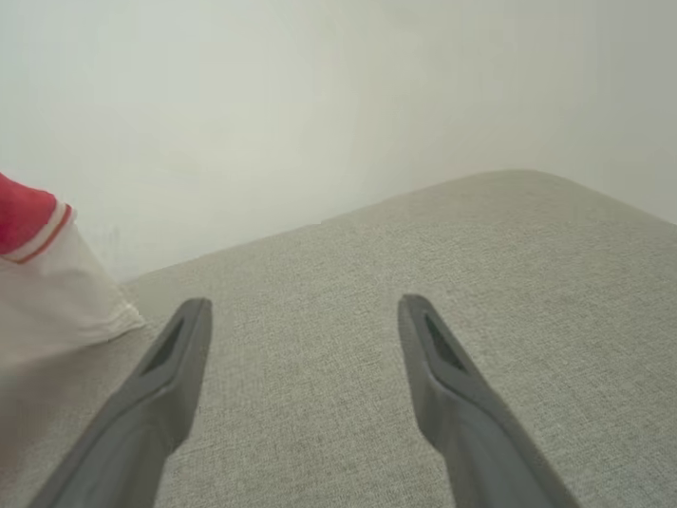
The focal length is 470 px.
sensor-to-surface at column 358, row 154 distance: 23.6 inches.
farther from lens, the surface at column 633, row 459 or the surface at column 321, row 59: The surface at column 321, row 59.
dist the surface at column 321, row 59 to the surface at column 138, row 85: 8.1 inches.
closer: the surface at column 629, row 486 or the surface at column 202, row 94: The surface at column 629, row 486.
